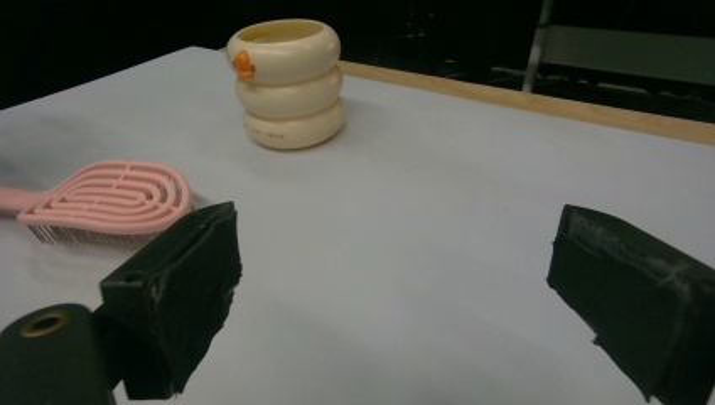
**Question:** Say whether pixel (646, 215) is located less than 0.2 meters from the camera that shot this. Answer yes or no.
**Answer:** No.

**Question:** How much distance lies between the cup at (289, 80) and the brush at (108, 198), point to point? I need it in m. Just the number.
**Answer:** 0.162

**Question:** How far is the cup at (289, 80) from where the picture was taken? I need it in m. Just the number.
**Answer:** 0.306

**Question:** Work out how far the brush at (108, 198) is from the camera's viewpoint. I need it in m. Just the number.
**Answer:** 0.254

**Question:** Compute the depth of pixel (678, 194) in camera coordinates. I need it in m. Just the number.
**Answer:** 0.273

